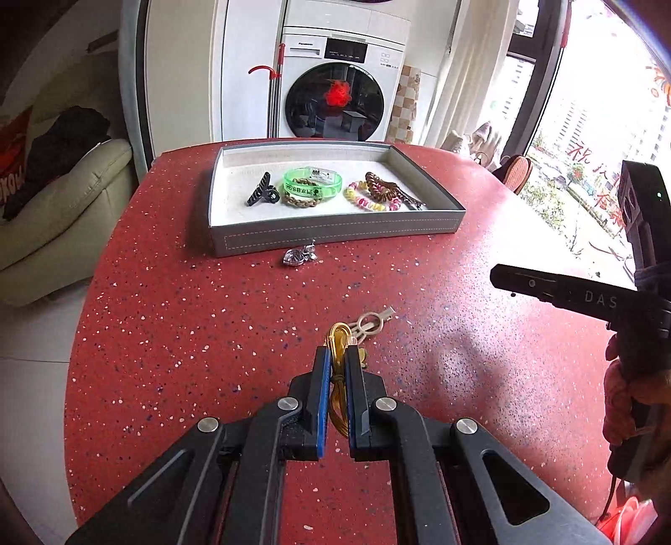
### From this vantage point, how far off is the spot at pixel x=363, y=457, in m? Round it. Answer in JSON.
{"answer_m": 0.06}

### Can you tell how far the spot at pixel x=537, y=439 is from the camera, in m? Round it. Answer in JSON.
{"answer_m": 0.15}

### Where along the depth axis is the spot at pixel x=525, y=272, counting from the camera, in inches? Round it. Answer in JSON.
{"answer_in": 6}

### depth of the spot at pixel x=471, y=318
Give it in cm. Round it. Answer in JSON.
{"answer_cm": 22}

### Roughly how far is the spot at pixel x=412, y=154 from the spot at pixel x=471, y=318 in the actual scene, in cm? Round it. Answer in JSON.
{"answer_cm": 42}

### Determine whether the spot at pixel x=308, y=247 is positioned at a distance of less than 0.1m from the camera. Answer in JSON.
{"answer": false}

